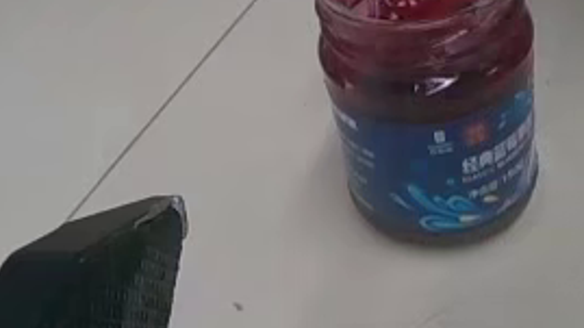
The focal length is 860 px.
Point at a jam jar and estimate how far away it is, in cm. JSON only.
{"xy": [433, 96], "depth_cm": 21.9}
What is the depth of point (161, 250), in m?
0.095
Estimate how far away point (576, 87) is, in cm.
31.5
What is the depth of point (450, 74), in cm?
21.6
